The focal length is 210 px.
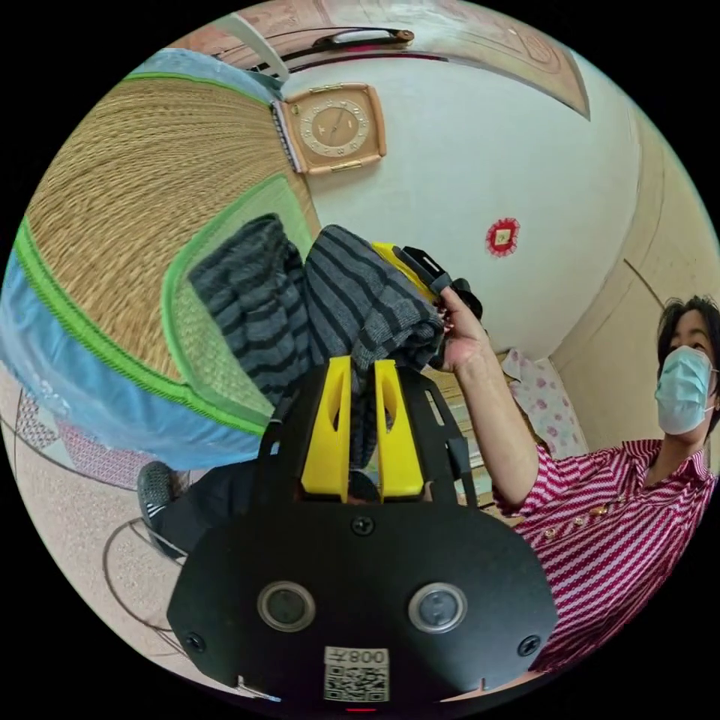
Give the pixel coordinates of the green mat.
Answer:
(217, 352)

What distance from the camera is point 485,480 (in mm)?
1715

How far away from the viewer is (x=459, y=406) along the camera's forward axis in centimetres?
212.3

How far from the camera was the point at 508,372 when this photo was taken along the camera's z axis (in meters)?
2.14
